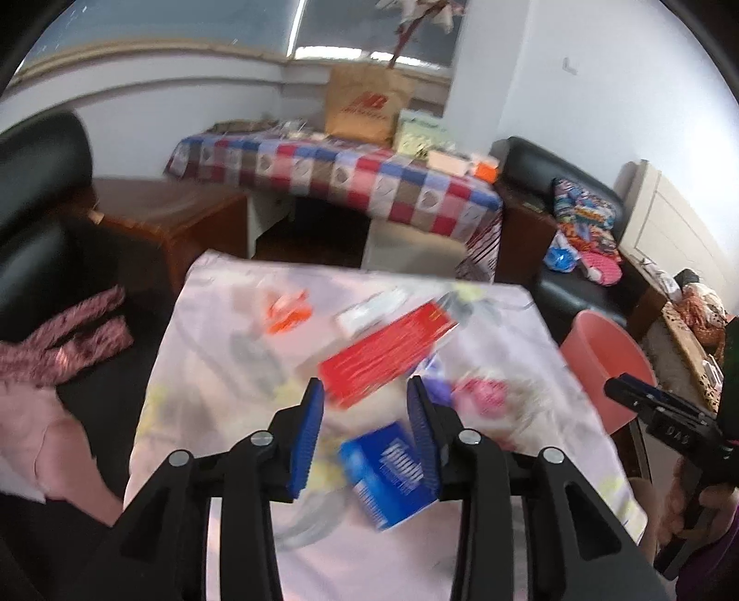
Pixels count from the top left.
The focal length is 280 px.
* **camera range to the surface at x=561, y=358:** 14 inches
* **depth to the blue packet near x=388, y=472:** 7 inches
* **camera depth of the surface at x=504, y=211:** 32 inches
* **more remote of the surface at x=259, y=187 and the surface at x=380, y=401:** the surface at x=259, y=187
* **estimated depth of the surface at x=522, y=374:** 12 inches
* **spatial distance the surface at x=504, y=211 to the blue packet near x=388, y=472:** 35 inches
